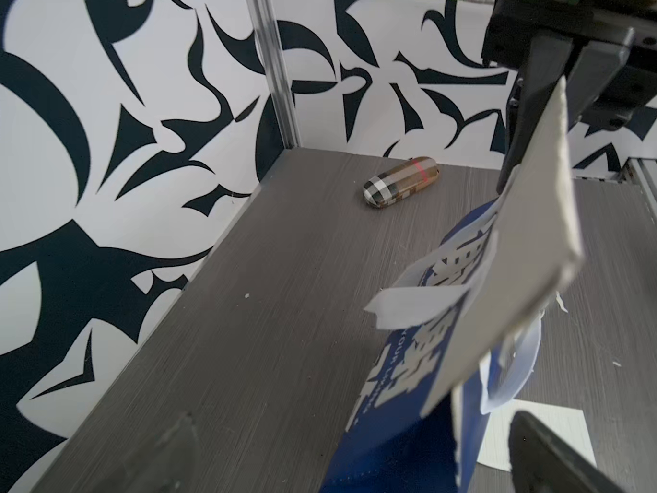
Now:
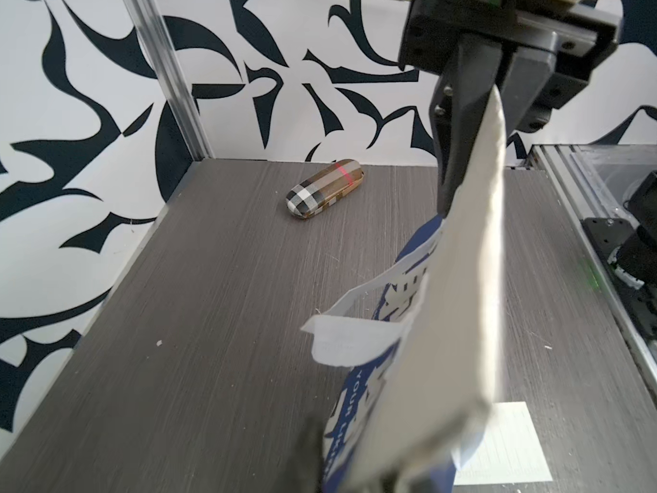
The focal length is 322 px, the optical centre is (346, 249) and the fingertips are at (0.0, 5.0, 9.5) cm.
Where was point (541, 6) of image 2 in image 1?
[620, 4]
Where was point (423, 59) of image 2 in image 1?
[502, 55]
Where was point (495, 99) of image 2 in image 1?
[560, 86]
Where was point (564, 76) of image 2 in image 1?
[641, 70]
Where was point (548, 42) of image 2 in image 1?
[623, 37]
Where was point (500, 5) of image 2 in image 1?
[577, 4]
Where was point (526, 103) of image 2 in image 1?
[593, 91]
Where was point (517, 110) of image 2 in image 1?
[582, 96]
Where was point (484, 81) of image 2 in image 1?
[552, 72]
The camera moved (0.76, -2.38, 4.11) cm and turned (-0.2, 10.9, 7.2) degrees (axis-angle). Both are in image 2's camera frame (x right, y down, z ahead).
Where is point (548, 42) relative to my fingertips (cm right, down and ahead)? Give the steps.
Match in image 1: (623, 37)
Lens distortion: small, but non-square pixels can throw off triangulation
Depth ≈ 14.9 cm
Right of the camera ≈ 9.3 cm
Down from the camera ≈ -8.9 cm
Offset = (right, down, depth) − fingertips = (9.3, -8.9, 14.9) − (0.0, 5.0, 9.5) = (9.3, -13.9, 5.4) cm
Is that point where the fingertips would close? no
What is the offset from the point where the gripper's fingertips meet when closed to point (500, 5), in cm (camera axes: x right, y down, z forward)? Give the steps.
Match in image 1: (577, 4)
Lens distortion: small, but non-square pixels can throw off triangulation
Depth ≈ 15.0 cm
Right of the camera ≈ 7.2 cm
Down from the camera ≈ -10.7 cm
Offset = (right, down, depth) − fingertips = (7.2, -10.7, 15.0) − (0.0, 5.0, 9.5) = (7.2, -15.7, 5.5) cm
Is that point where the fingertips would close? no
